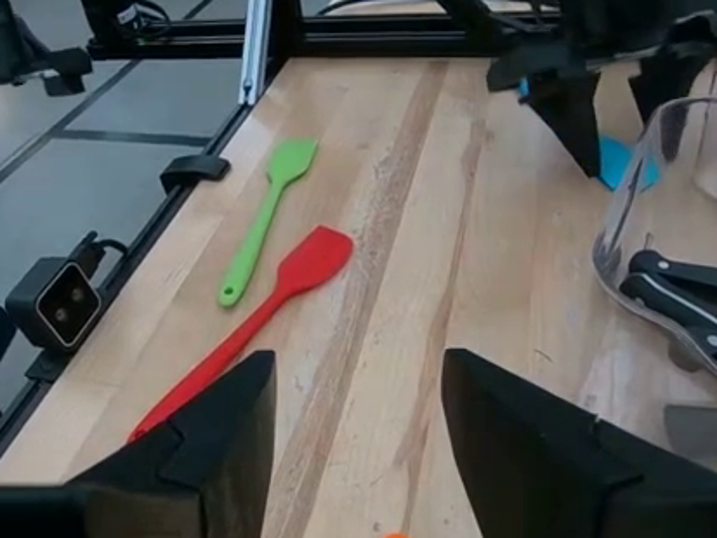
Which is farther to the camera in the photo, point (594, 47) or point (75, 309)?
point (594, 47)

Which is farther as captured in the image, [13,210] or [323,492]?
[13,210]

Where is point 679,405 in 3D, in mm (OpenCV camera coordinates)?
(156, 67, 289)

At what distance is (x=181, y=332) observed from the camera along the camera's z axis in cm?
37.0

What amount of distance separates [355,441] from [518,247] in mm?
182

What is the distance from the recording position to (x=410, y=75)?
0.597 meters

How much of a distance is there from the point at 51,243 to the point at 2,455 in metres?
1.698

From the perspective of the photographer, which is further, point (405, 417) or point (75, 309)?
point (75, 309)

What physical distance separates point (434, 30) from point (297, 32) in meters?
0.153

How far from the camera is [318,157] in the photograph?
0.501 meters

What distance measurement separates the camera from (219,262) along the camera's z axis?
1.354 feet

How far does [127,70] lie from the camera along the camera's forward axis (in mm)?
2794

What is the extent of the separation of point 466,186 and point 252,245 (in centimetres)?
17.5

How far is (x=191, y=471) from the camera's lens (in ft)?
0.194

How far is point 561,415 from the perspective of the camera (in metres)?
0.078

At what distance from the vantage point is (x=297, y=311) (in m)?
0.375

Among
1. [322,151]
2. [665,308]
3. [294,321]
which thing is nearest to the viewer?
[665,308]

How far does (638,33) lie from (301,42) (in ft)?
1.234

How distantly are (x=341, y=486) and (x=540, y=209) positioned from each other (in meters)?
0.252

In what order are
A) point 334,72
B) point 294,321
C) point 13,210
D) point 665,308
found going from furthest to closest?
point 13,210
point 334,72
point 294,321
point 665,308

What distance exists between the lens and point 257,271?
403 mm

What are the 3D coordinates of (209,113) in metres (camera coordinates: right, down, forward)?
(-0.643, -0.666, 2.356)

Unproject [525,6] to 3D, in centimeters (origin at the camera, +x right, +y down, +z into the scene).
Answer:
(19.0, -30.3, 66.6)
